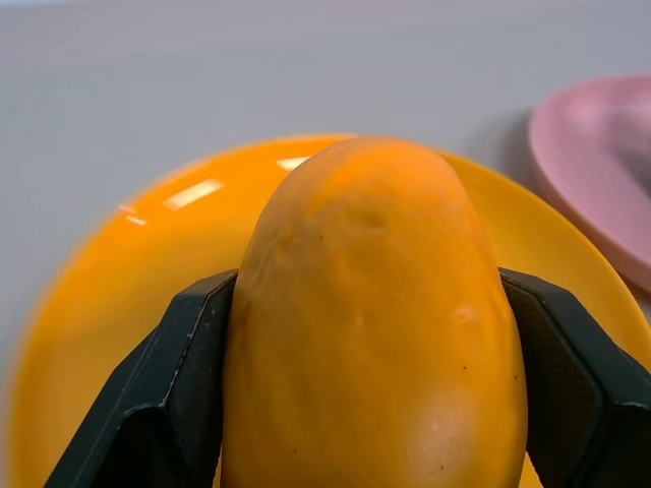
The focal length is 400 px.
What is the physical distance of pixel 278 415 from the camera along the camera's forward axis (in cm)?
6.4

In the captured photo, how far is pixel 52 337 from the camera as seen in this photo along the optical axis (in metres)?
0.135

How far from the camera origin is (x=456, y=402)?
61 millimetres

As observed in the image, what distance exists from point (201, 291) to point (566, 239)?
15.9cm

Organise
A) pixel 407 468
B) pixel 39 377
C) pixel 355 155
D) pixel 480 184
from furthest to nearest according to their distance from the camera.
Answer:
1. pixel 480 184
2. pixel 39 377
3. pixel 355 155
4. pixel 407 468

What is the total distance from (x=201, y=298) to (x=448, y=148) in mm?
196

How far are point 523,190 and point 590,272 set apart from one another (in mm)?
46

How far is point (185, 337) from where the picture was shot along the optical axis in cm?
6.5

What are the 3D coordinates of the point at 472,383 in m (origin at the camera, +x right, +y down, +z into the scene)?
(0.023, 0.022, 0.063)

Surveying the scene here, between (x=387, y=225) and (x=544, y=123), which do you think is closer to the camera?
(x=387, y=225)

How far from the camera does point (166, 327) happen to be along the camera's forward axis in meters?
0.069

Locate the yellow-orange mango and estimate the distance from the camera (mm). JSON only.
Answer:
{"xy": [377, 326], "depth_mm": 63}

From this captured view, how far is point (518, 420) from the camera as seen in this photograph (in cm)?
6.7

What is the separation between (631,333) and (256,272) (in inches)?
5.70

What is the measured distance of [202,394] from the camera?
0.067 metres

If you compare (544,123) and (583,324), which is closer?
(583,324)

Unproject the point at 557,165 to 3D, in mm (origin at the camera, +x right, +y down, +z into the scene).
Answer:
(123, -43, 211)

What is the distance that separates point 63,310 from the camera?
0.461ft
